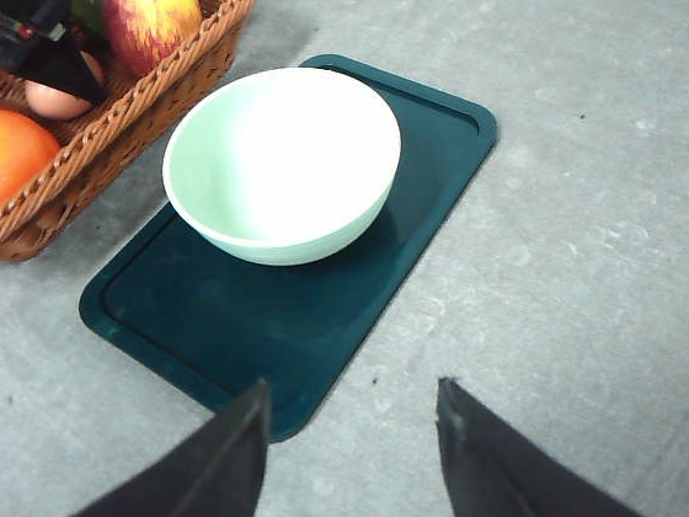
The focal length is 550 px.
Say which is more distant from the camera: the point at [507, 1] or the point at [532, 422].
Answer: I think the point at [507, 1].
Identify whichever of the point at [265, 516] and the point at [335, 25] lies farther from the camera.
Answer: The point at [335, 25] is the farther one.
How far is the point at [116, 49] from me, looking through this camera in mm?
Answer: It's roughly 404 millimetres from the lens.
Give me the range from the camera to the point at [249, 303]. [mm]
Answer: 332 millimetres or so.
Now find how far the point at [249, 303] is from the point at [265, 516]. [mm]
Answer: It's about 117 millimetres.
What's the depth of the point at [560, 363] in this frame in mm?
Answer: The camera is 299 millimetres from the point at [560, 363].
